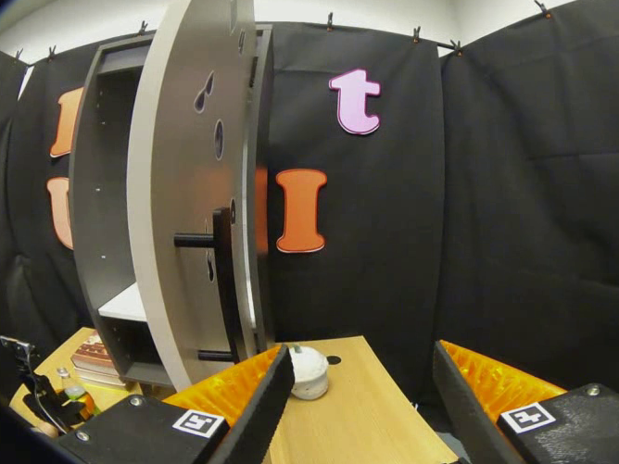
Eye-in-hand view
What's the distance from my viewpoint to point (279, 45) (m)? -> 0.858 m from the camera.
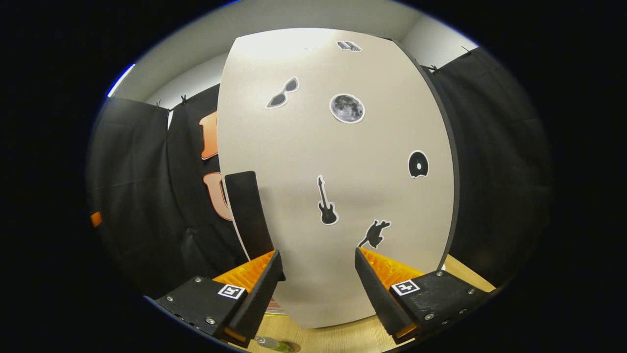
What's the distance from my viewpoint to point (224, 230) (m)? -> 0.654 m from the camera.
